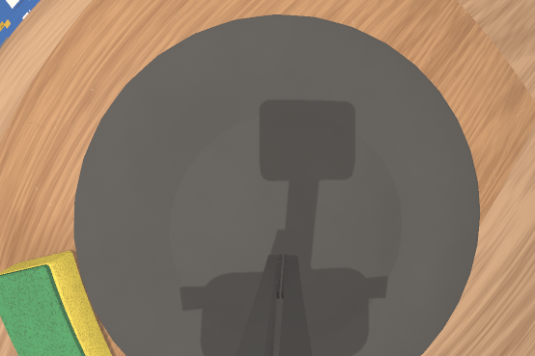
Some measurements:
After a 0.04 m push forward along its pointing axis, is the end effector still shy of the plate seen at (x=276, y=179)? yep
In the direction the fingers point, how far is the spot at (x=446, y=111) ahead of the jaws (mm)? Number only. 91
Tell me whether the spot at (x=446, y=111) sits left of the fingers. nope
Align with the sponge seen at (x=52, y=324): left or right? left
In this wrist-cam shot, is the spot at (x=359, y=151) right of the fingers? yep
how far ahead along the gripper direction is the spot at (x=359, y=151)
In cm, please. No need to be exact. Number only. 8
